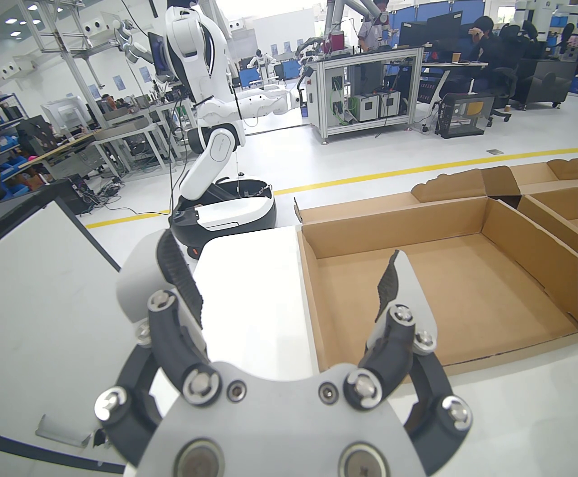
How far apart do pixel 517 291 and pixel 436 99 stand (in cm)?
322.4

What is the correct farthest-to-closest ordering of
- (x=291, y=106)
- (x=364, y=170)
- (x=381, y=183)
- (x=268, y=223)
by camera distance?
(x=364, y=170), (x=381, y=183), (x=268, y=223), (x=291, y=106)

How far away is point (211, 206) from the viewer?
140.2 cm

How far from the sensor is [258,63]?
4499 millimetres

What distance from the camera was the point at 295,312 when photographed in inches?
12.66

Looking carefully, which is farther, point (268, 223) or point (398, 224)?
point (268, 223)

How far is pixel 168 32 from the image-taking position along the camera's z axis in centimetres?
78.2

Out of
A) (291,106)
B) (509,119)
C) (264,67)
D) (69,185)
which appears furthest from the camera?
(264,67)

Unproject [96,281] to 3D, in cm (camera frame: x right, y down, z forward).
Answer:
(-39.3, 8.5, 43.9)

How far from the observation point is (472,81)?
2228 mm

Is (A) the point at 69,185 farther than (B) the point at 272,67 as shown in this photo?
No

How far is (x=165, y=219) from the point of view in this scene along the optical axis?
2071mm

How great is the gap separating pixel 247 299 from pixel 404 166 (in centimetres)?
228.7

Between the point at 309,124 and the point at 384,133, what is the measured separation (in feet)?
4.386

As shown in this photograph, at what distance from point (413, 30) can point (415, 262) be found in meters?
3.573

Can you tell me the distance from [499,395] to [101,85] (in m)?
5.996

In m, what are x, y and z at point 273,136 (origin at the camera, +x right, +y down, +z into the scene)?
(-0.139, -1.697, 3.461)

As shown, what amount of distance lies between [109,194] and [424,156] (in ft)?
12.839

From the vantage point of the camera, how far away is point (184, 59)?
2.799 ft

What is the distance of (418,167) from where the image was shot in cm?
200.3

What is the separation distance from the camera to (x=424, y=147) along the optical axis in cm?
230.0

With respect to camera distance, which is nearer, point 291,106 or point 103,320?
point 103,320

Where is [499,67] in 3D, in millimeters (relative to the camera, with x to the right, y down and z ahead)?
(2509, -2000, 2169)
